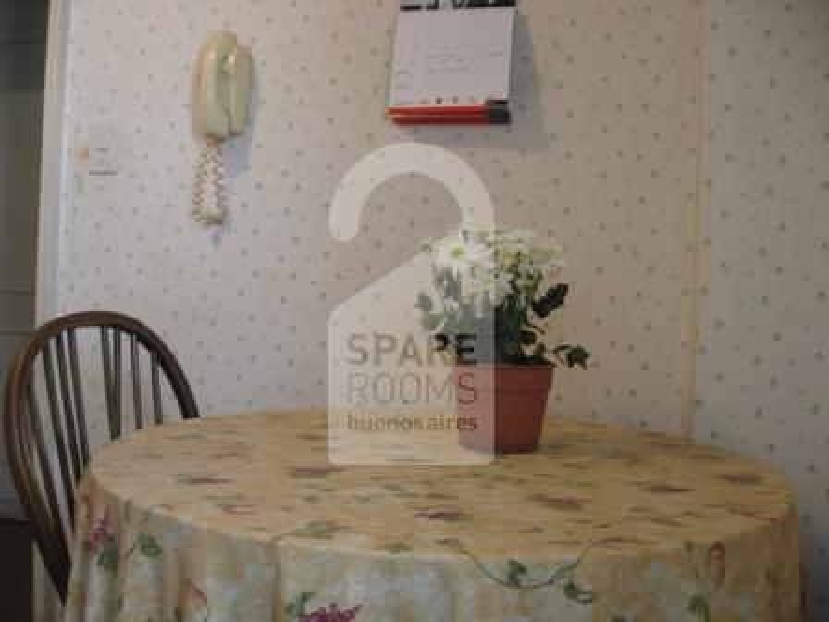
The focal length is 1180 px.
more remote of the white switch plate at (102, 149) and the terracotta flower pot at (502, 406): The white switch plate.
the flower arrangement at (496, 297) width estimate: 0.23 m.
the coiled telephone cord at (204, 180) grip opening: 0.06 m.
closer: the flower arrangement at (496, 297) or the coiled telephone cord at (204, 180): The flower arrangement.
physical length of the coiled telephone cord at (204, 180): 0.17 m.
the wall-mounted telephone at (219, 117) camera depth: 2.32 m.
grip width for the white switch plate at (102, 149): 0.06 m.
